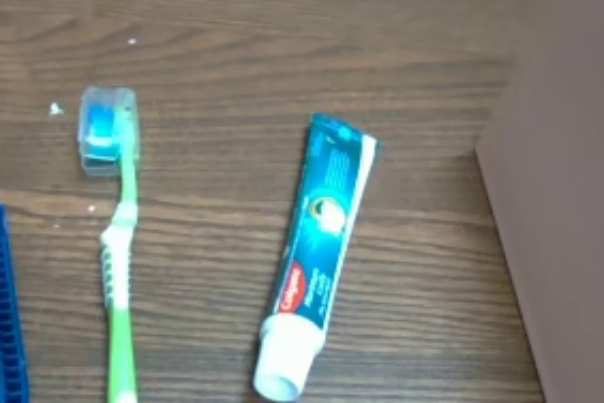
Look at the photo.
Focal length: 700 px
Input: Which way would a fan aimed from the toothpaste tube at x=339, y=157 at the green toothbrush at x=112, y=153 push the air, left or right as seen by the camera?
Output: Left
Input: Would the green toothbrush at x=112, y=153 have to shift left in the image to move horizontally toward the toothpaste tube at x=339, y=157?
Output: No
